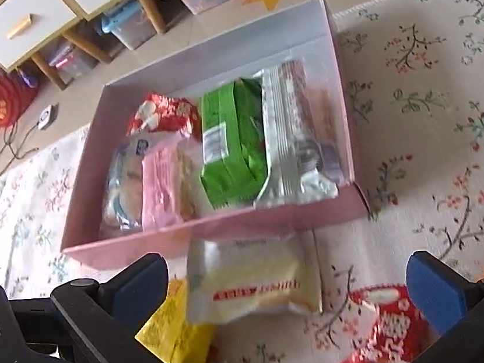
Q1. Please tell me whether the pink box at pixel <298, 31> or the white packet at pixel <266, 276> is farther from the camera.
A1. The pink box sits farther back.

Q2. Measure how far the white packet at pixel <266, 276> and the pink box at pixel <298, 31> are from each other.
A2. 22.6 centimeters or so.

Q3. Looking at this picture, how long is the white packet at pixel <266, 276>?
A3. Roughly 8.4 centimeters.

